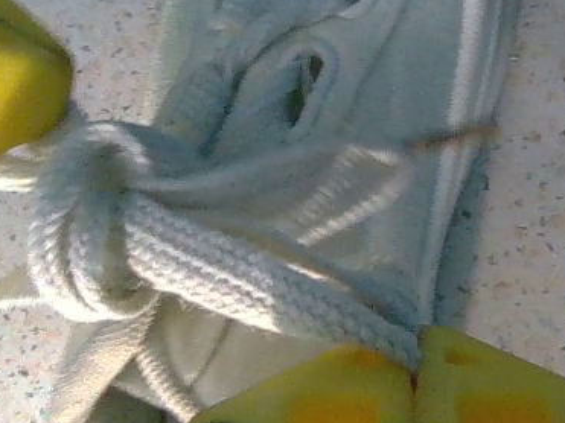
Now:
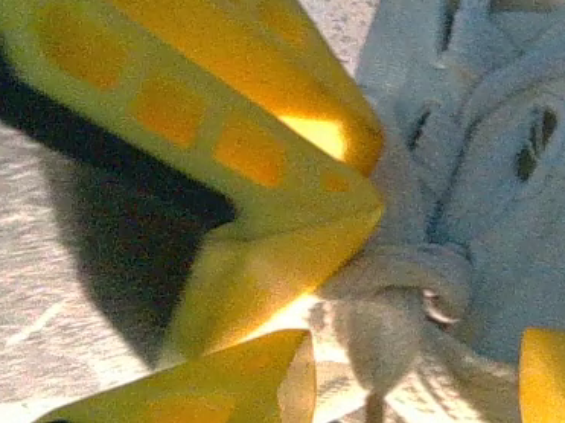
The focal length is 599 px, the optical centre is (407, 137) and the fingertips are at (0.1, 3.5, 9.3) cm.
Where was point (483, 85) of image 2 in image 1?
[246, 35]
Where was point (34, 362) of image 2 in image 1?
out of view
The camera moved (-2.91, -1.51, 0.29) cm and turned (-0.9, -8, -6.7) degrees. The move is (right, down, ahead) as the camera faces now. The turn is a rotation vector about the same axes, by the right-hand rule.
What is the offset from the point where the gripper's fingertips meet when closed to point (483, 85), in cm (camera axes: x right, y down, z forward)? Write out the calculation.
Same point in image 1: (246, 35)
Lens distortion: small
With the camera's turn undone = (246, 35) rotated by (0.9, 8, 6.7) degrees = (346, 15)
Parallax in x = 346 - 483 = -137 px
Pixels from centre = 346 - 407 = -61 px
Depth = (focal length * move right - pixels from centre * move ahead) / parallax = (599 * (-2.91) - (-61) * 0.29) / (-137) = (-1743.09 - (-17.69)) / (-137) = -1725.4 / (-137) = 12.6 cm
Right of the camera = (x - centre x) * depth / focal length = (483 - 407) * 12.6 / 599 = 1.6 cm
Down from the camera = (y - centre y) * depth / focal length = (85 - 137) * 12.6 / 599 = -1.1 cm
Offset = (right, down, depth) - fingertips = (1.6, -1.1, 12.6) - (0.1, 3.5, 9.3) = (1.5, -4.6, 3.3) cm
Would the fingertips close on that exact spot? no
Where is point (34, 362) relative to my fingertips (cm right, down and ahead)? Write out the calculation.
Same point in image 1: out of view, so can't triangulate
Depth by eye ≈ 7.3 cm
Right of the camera = (x - centre x) * depth / focal length = (34 - 407) * 7.3 / 599 = -4.5 cm
Down from the camera = (y - centre y) * depth / focal length = (362 - 137) * 7.3 / 599 = 2.7 cm
Offset = (right, down, depth) - fingertips = (-4.5, 2.7, 7.3) - (0.1, 3.5, 9.3) = (-4.6, -0.8, -2.0) cm
Would the fingertips close on that exact spot? maybe
